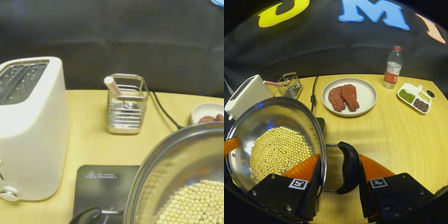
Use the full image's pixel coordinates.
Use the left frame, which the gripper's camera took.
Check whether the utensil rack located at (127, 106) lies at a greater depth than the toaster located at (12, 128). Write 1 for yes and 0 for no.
1
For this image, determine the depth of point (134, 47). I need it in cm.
Maybe 51.4 cm.
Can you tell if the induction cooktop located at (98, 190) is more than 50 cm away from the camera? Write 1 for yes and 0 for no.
0
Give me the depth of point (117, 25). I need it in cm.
Somewhere near 46.7 cm.
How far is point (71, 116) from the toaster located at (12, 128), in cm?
I'd say 29.5 cm.
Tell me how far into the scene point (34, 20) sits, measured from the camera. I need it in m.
Around 0.424 m.
